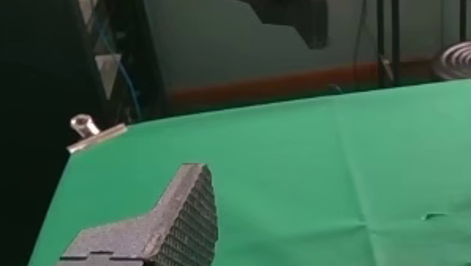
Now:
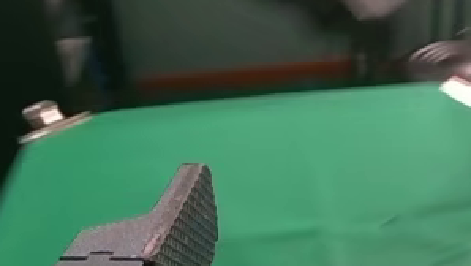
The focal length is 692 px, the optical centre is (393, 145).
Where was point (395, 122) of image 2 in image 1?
[430, 120]
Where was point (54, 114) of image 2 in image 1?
[92, 128]
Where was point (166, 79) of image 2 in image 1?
[197, 92]
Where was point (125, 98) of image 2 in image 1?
[158, 112]
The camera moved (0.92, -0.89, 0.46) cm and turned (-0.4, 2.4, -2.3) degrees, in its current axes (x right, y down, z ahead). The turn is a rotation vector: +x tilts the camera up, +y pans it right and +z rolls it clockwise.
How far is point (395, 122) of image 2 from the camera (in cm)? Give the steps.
In image 1: (430, 120)
Lens distortion: small
Without the rotation = (430, 120) rotated by (0.4, -2.4, 2.3) degrees = (402, 116)
Shift in x = 402 − 395 = 7 px, too small to triangulate
Depth by eye ≈ 90.4 cm
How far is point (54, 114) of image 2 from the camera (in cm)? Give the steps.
In image 1: (92, 128)
Lens distortion: small
Without the rotation = (92, 128) rotated by (0.4, -2.4, 2.3) degrees = (58, 110)
Shift in x = 58 − 54 = 4 px, too small to triangulate
Depth by eye ≈ 91.6 cm
